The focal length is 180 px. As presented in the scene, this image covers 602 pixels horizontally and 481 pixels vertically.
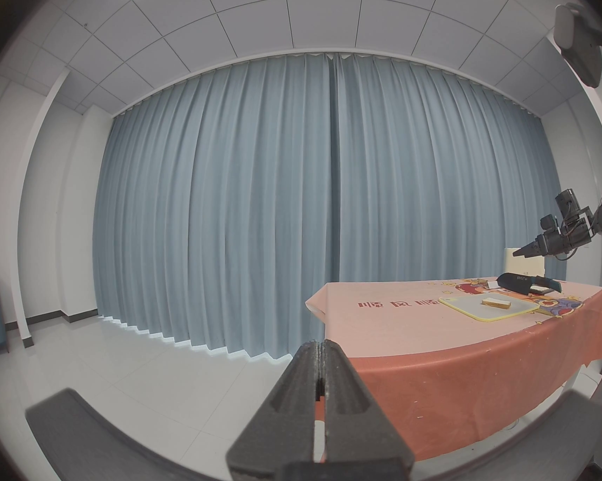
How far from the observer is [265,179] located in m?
1.372

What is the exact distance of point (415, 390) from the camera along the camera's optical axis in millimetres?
172

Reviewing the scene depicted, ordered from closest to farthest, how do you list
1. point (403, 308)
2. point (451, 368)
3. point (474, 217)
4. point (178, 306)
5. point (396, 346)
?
point (451, 368), point (396, 346), point (403, 308), point (474, 217), point (178, 306)

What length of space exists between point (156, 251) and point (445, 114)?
2.943 metres

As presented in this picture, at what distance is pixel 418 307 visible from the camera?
0.399 meters

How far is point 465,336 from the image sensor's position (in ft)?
0.710

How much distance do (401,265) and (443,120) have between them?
4.612 ft

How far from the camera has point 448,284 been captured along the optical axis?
0.623 meters

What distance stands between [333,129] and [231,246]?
122.7 cm

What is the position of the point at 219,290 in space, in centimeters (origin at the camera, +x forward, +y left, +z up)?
(137.0, 65.2, -39.4)

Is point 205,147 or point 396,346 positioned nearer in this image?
point 396,346

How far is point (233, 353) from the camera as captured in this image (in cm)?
136.7

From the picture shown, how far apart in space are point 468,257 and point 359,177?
112.1 cm

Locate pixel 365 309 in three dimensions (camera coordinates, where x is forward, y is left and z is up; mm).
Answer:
(418, -160, -172)

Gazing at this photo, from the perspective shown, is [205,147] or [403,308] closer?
[403,308]

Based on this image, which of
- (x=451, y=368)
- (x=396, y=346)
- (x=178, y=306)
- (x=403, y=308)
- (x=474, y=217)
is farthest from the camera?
(x=178, y=306)

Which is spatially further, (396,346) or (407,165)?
(407,165)

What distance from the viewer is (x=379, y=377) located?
18.3 cm

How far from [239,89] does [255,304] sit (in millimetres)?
1935

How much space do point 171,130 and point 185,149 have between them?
358 mm

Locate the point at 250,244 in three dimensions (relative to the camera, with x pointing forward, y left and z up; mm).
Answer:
(1338, 375, -29)

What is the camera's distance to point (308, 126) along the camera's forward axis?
52.56 inches

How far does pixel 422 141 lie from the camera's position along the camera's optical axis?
1.226 metres
